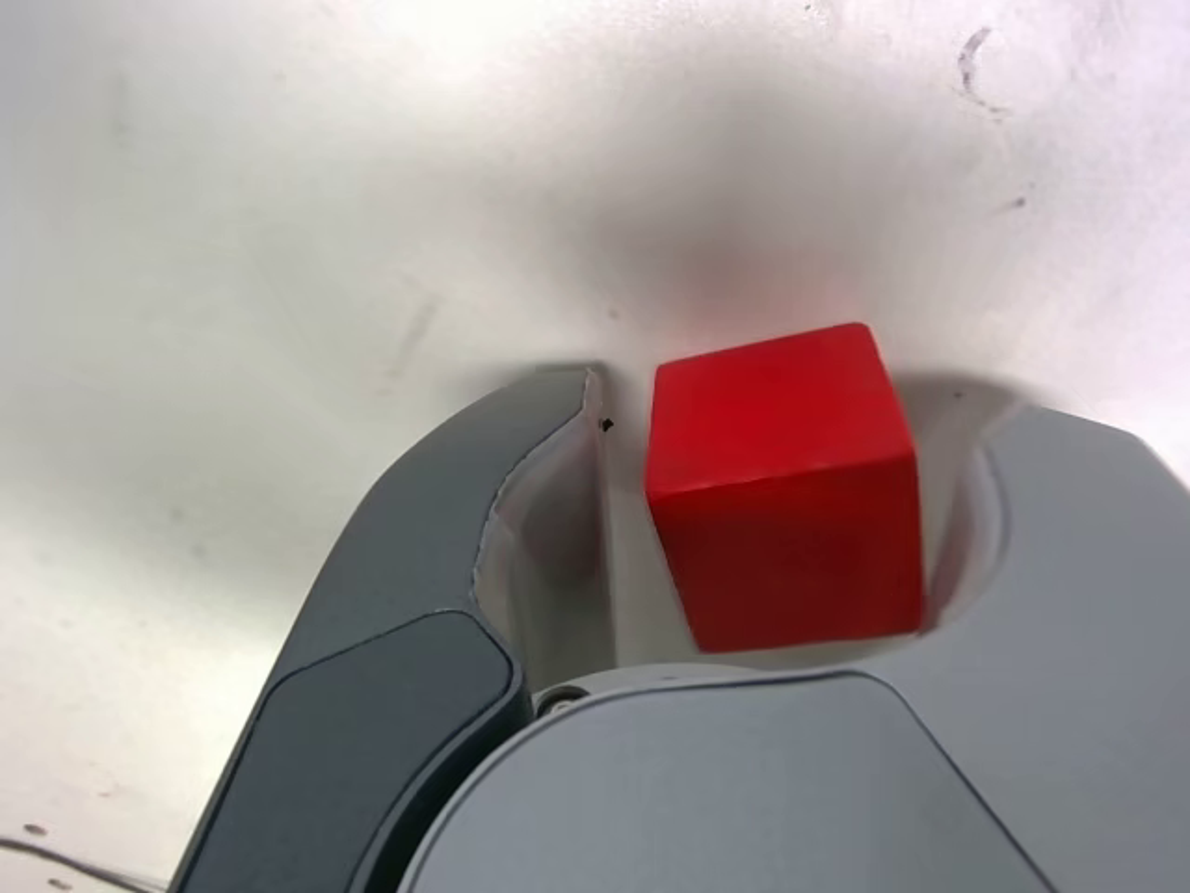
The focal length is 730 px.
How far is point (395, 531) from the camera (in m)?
0.09
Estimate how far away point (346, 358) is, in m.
0.15
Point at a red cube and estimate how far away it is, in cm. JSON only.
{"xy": [783, 486], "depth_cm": 10.5}
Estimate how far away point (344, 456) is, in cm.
16.8
